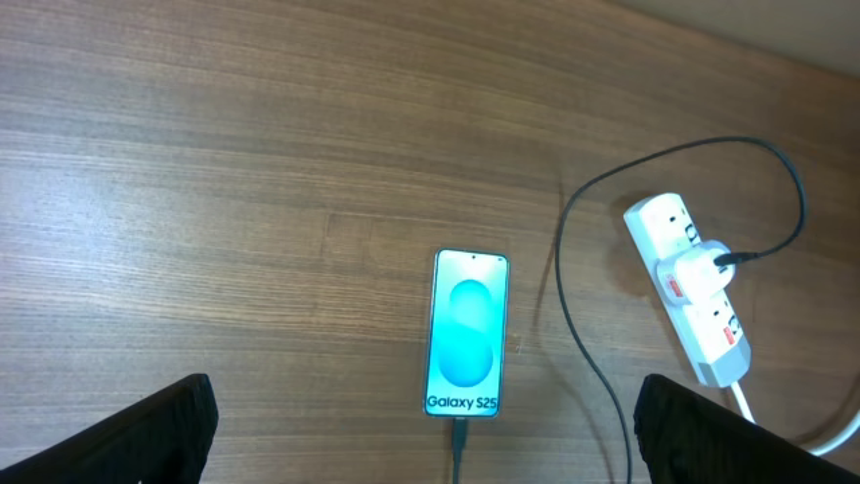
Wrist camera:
Input: Tell me how long the phone is, end to end. Answer in inches.
Output: 5.8 inches
Input: How wide do my fingers need to spread to hold the phone in inches?
Output: 2.7 inches
Input: What is the depth value of the white adapter near x=688, y=277 in inches?
Output: 16.0 inches
Input: How far does the camera sit from the phone in inches?
Output: 15.7 inches
